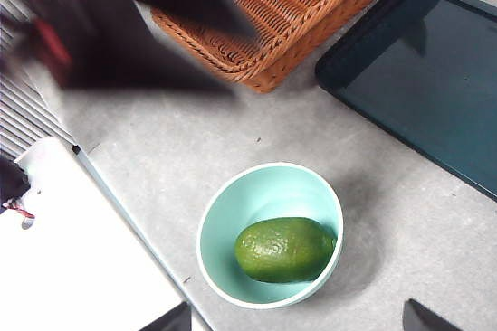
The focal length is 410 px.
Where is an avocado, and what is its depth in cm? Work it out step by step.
Location: (285, 250)
Opposite edges: (284, 217), (284, 282)
Size in pixels = 282 - 217 = 65 px
Physical size ≈ 5.2 cm
Distance from the camera = focal length × physical size / size in pixels = 410 × 5.2 / 65 = 32.8 cm
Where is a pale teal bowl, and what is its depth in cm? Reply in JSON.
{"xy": [227, 227], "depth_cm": 35.2}
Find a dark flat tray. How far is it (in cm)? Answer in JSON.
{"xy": [471, 100], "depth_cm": 36.8}
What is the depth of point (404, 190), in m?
0.36
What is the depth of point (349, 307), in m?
0.33
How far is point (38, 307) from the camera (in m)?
0.41
